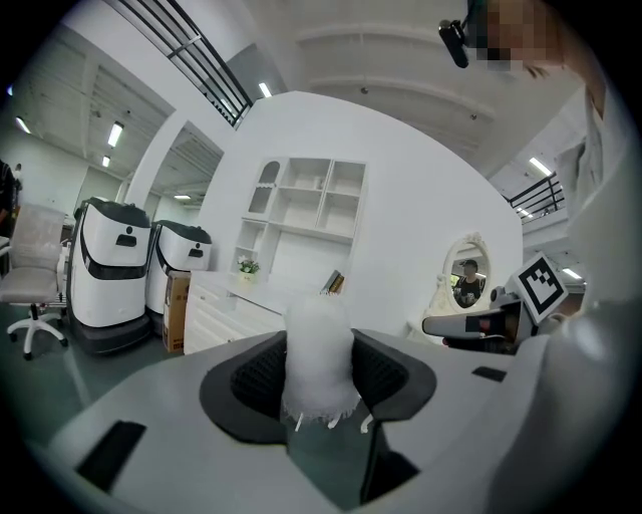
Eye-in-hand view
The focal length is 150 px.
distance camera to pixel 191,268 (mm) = 1182
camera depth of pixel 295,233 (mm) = 1362
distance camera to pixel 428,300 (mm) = 1076
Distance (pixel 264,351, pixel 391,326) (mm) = 1319
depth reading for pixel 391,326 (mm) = 1112
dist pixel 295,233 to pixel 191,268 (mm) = 1061
